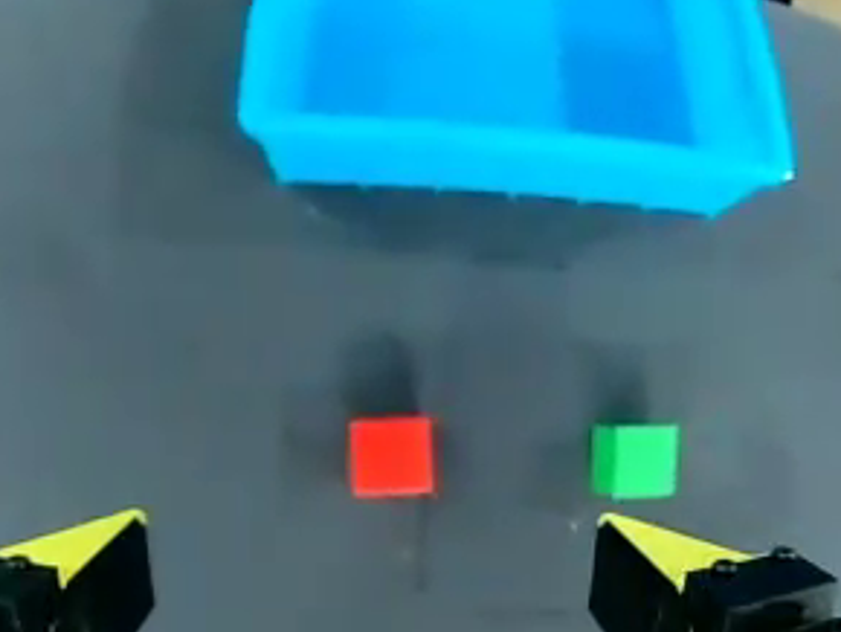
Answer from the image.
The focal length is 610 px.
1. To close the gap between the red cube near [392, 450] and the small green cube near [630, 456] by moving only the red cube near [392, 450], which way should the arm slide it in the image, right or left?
Right
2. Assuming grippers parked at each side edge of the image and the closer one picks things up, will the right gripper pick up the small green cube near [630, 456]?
Yes
